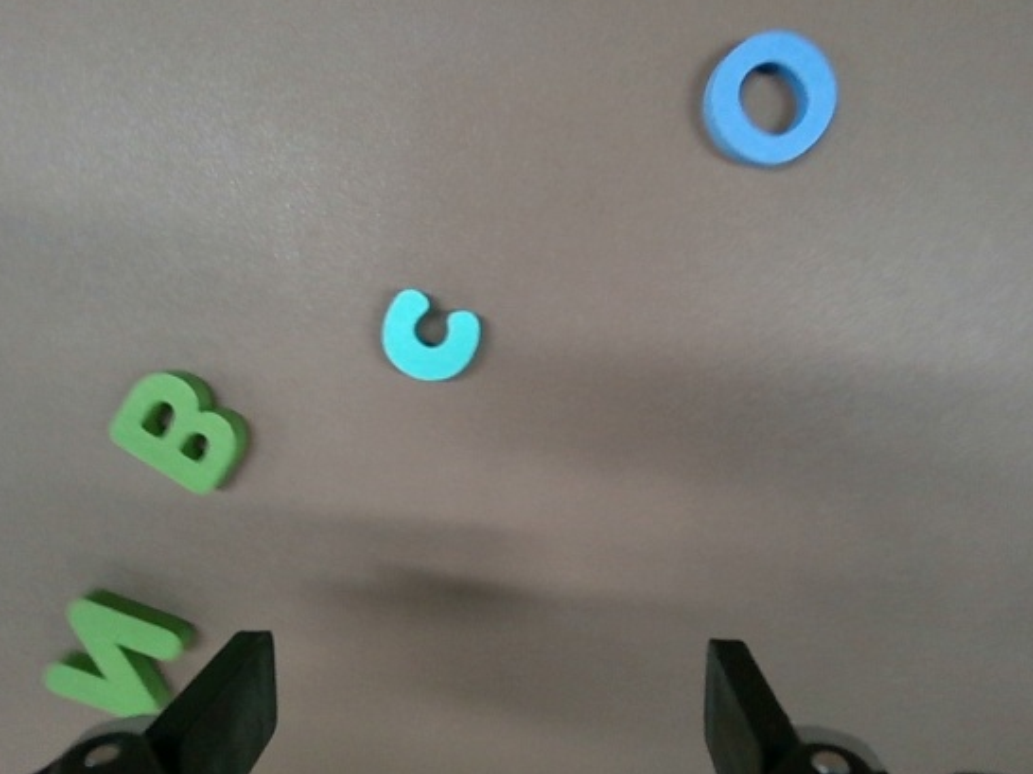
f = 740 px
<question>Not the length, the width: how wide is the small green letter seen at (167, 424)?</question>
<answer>3.3 centimeters</answer>
